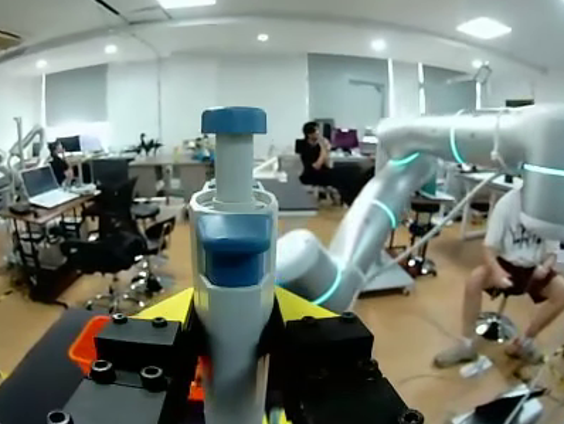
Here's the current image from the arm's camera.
Measured from the camera, the surface at <386, 367> is 150 centimetres away.
Comparing the surface at <102, 264> and the surface at <364, 230>, the more distant object is the surface at <102, 264>.
Ranking the surface at <250, 90> and the surface at <332, 229> by depth, the farther comes out as the surface at <250, 90>.
The range from the camera to the surface at <369, 158> is 495 centimetres.
